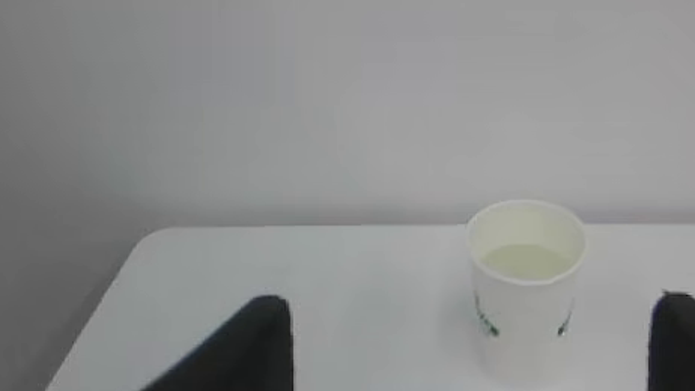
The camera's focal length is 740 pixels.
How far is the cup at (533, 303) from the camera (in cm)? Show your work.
Physical size ≈ 12.6 cm
Endpoints: (522, 200), (543, 384)
Size in the image = √((543 − 522)² + (384 − 200)²) = 185 px
Distance = focal length × physical size ÷ size in the image = 740 × 12.6 ÷ 185 = 50.4 cm
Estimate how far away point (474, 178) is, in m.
0.667
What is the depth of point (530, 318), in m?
0.461
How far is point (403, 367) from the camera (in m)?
0.533
